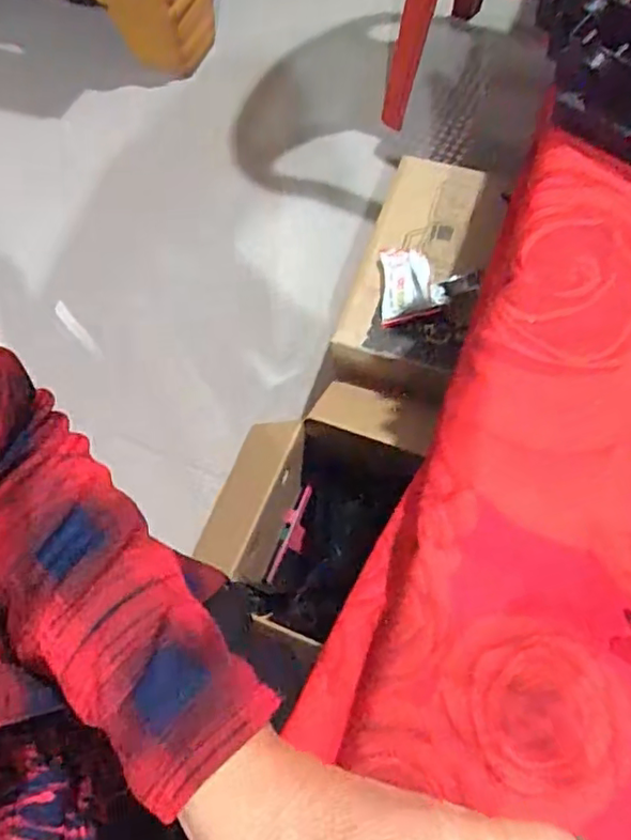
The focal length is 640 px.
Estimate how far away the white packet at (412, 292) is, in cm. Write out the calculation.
Edge pixels: (402, 249), (402, 323)
True size ≈ 9.4 cm
Size in the image = 323 − 249 = 74 px
Distance = focal length × true size ÷ size in the image = 640 × 9.4 ÷ 74 = 81.3 cm
